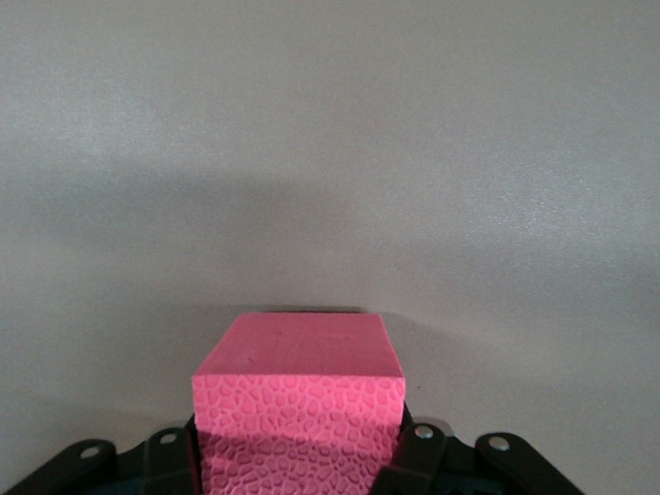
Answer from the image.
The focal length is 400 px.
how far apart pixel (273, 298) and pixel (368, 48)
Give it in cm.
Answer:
12 cm.
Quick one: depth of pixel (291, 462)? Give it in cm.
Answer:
11 cm.
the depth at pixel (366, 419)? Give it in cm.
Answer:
11 cm.
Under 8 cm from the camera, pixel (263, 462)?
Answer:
No.
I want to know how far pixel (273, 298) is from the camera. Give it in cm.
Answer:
19 cm.
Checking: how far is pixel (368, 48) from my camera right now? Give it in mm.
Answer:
172 mm.
